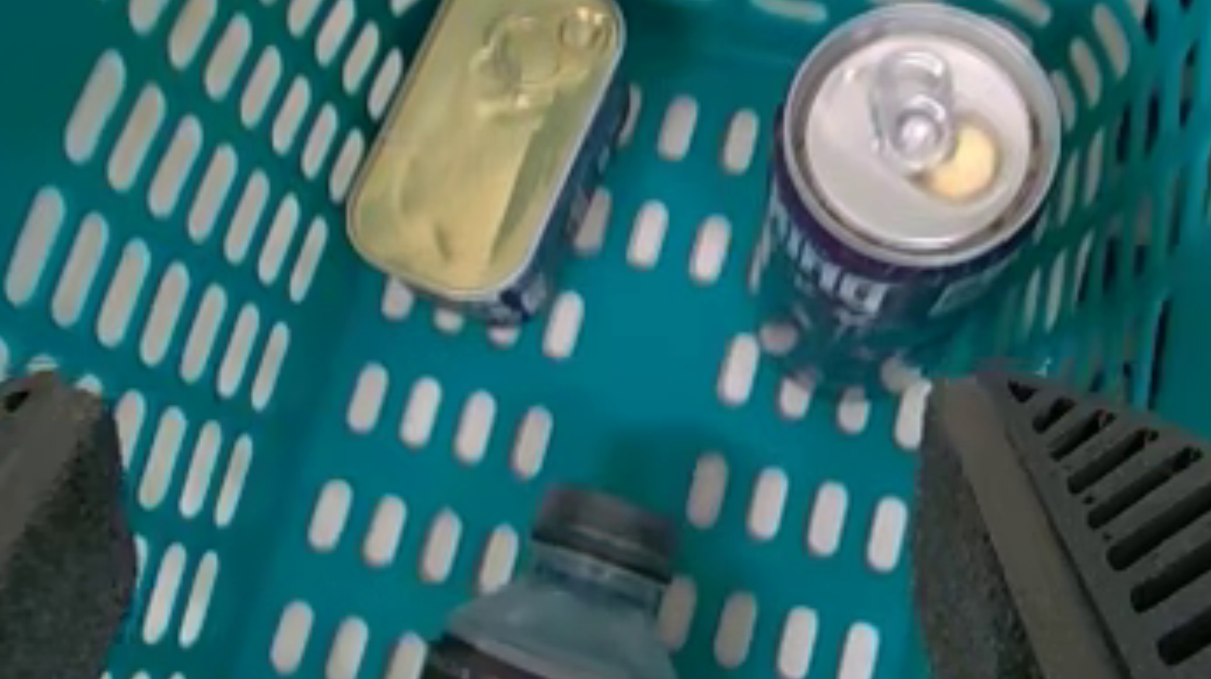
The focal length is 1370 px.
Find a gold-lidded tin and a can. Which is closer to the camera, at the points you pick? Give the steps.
Gold-lidded tin: pixel (484, 166), depth ~ 39.1 cm
Can: pixel (918, 124), depth ~ 27.6 cm
Comparison: 27.6 < 39.1
Answer: can
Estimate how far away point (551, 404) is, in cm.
42.3
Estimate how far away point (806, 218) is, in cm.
28.0
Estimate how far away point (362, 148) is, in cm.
42.5
